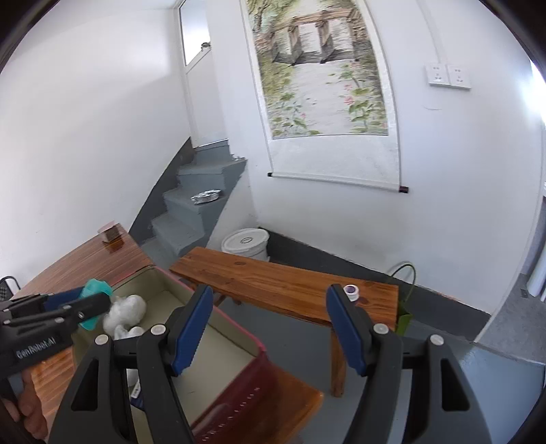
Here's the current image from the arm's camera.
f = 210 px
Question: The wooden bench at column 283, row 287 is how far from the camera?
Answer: 72.9 cm

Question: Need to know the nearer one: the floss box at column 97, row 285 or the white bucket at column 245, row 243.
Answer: The floss box

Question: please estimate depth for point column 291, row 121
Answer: 96.5 cm

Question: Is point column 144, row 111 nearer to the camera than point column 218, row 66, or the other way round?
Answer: Point column 218, row 66

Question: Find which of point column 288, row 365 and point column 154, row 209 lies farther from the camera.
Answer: Point column 154, row 209

